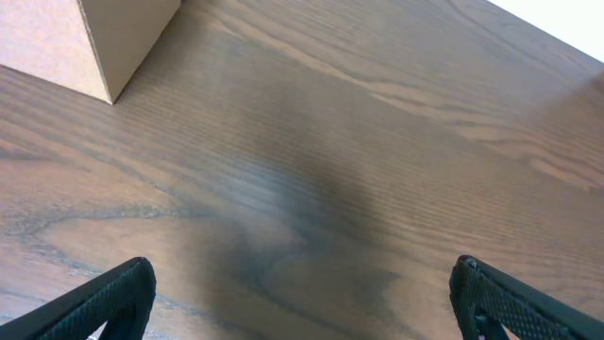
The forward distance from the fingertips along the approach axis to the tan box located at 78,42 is 127 mm.
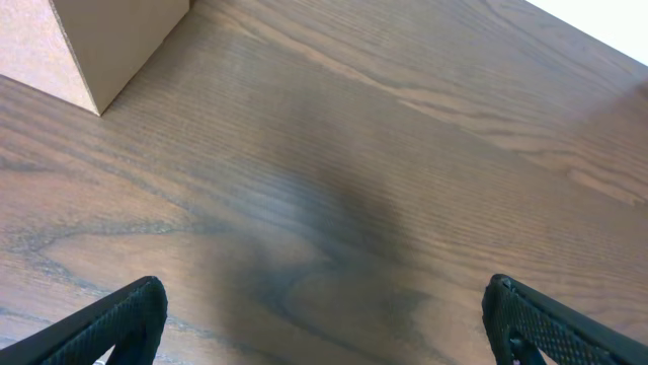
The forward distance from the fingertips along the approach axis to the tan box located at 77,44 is 120 mm.
